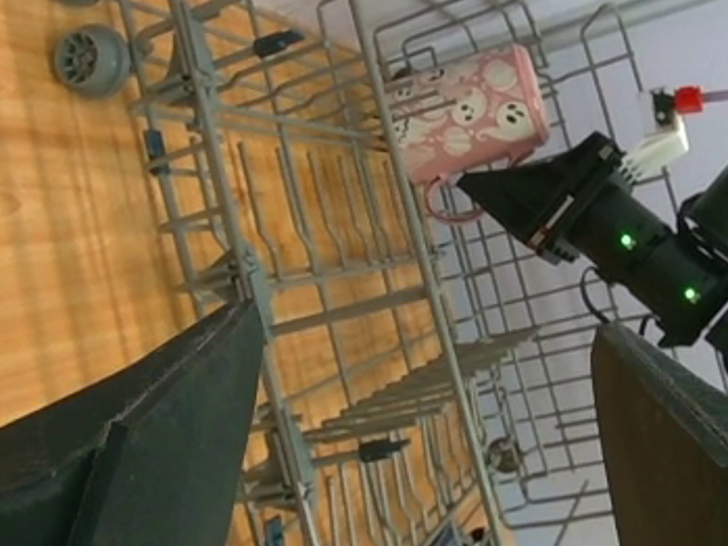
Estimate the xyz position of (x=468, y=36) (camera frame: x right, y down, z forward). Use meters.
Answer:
(0.103, -0.233, 0.784)

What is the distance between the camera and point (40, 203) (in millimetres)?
369

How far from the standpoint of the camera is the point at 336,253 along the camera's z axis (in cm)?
62.4

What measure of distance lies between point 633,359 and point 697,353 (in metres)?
0.749

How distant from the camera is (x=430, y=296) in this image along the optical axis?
0.326 m

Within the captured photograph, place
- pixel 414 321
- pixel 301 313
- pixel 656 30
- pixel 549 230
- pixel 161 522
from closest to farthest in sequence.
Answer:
pixel 161 522
pixel 301 313
pixel 549 230
pixel 414 321
pixel 656 30

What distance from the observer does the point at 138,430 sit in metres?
0.091

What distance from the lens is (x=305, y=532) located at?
353 millimetres

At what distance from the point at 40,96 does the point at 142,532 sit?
0.333 m

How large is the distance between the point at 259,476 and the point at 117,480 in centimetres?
29.1

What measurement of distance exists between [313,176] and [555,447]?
1.300 ft

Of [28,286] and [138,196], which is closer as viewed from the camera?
[28,286]

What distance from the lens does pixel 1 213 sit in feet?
1.143

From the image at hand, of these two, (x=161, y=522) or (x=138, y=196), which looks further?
(x=138, y=196)

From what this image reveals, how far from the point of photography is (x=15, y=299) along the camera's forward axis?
346 millimetres

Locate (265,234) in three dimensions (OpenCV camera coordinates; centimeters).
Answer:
(-6.1, -2.5, 52.4)

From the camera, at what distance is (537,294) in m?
0.818

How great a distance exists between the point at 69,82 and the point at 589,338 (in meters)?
0.578

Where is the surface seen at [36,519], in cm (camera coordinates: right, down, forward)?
(-2.6, 2.0, 6.9)

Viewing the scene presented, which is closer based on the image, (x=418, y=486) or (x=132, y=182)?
(x=132, y=182)

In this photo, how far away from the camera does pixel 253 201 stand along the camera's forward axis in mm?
524

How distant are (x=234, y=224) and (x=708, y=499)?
0.292 meters

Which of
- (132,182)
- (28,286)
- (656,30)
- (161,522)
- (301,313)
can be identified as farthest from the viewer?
(656,30)
